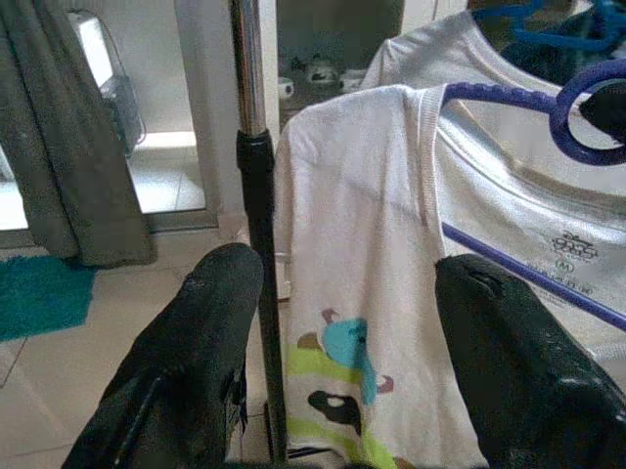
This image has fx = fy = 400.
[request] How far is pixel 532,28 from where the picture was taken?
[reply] 33.4 centimeters.
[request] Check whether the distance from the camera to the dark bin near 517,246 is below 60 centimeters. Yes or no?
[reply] Not found.
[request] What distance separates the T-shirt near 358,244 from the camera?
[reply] 34.2 centimeters.
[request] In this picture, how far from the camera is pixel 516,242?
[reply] 29.2 centimeters.
